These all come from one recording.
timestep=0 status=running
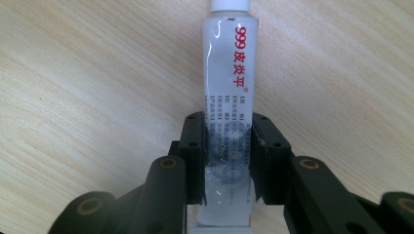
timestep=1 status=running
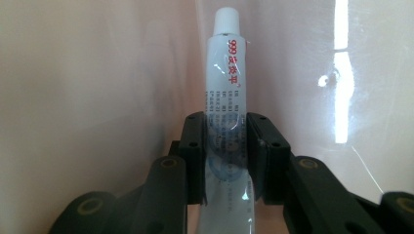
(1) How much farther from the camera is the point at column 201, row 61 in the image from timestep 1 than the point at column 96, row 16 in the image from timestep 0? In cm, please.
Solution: 4.3 centimetres.
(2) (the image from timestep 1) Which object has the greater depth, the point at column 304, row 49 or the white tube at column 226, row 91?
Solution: The point at column 304, row 49.
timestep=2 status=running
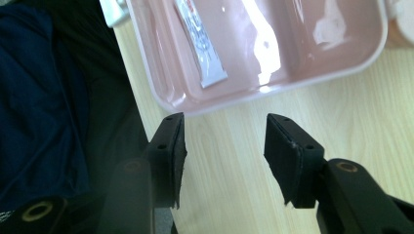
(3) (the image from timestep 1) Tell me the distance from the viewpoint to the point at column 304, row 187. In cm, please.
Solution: 6.0 centimetres.
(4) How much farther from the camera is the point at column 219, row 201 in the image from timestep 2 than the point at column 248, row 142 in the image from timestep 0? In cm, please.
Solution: 20.3 centimetres.
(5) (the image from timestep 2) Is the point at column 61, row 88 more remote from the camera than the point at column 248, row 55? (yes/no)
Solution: Yes.
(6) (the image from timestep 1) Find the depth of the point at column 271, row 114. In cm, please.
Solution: 13.6 centimetres.
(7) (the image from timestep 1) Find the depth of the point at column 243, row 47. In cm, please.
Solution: 8.9 centimetres.
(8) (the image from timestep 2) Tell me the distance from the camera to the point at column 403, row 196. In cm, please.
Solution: 26.6 centimetres.
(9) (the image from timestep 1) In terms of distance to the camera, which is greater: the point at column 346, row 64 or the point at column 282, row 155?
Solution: The point at column 346, row 64.
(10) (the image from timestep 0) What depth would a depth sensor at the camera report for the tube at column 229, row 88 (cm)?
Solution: 7.6 centimetres.
